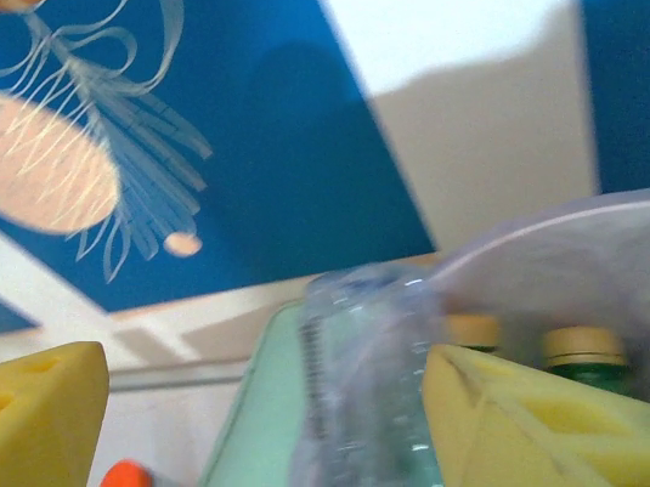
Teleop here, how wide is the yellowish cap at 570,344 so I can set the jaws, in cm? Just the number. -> 1.7
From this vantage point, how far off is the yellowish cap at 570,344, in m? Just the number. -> 0.225
